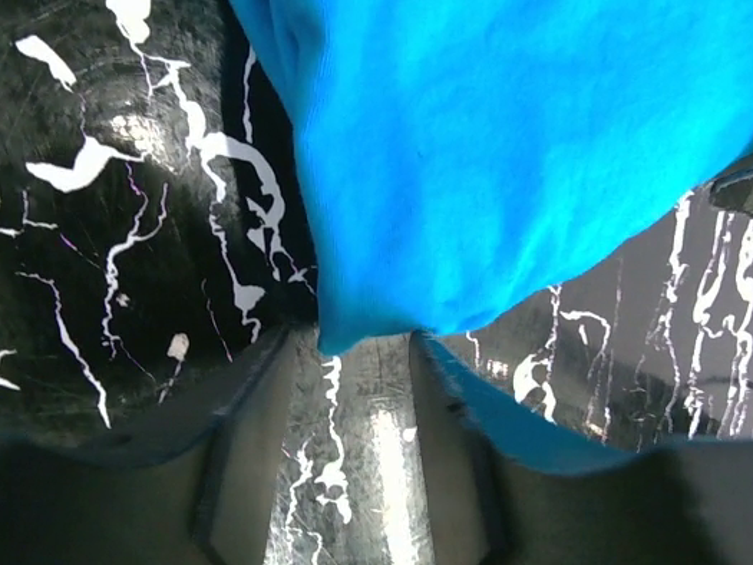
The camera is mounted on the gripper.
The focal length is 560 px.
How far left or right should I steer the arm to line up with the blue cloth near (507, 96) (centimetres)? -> 3.8 centimetres to the right
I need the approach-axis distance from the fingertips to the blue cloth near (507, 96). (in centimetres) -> about 3.6 centimetres
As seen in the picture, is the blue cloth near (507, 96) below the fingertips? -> no
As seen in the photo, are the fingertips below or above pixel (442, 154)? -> below
